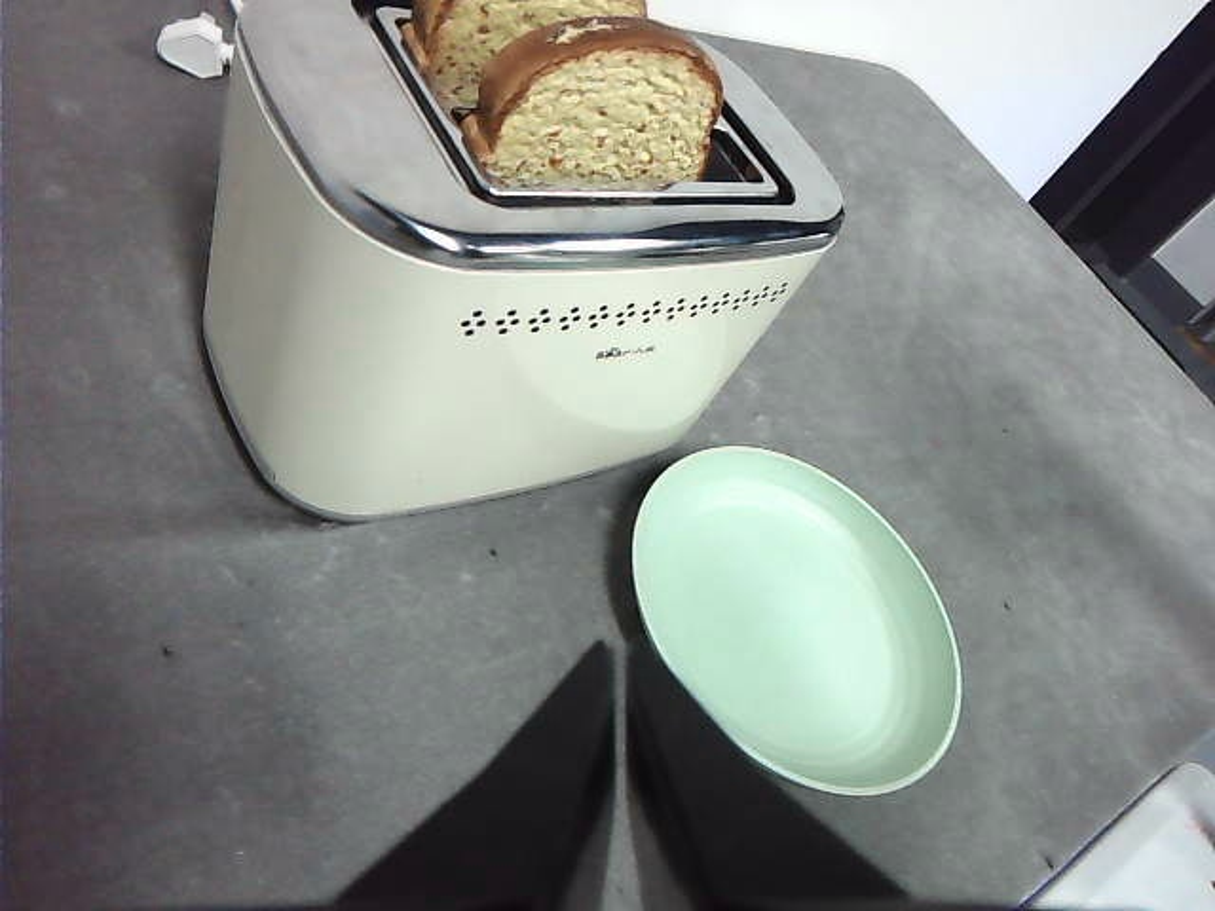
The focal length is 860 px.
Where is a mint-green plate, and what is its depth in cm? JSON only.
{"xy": [790, 608], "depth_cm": 48.7}
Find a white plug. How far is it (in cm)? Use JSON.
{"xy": [192, 46], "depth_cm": 53.5}
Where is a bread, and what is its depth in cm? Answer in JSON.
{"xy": [589, 103], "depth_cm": 30.6}
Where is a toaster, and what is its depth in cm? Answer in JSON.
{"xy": [431, 336], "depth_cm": 30.0}
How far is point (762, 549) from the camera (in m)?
0.51
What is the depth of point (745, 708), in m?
0.43
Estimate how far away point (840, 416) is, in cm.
62.6
